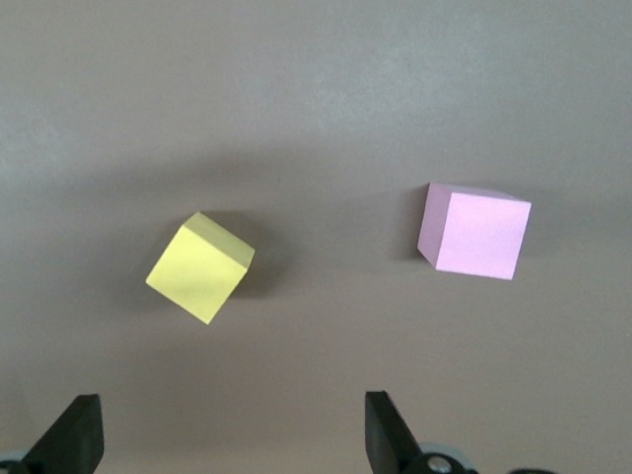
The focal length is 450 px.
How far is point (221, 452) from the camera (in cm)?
46.9
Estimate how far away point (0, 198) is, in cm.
42.3
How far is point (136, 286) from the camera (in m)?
0.432
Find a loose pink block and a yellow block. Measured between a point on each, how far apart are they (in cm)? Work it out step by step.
Loose pink block: pixel (473, 232), depth ≈ 33.2 cm
Yellow block: pixel (199, 269), depth ≈ 35.9 cm
Offset in the image plane ≈ 21.0 cm
Depth offset = 35.9 − 33.2 = 2.7 cm
Total distance = √(offset in the image plane² + depth offset²) = √(21.0² + 2.7²) = 21.2 cm
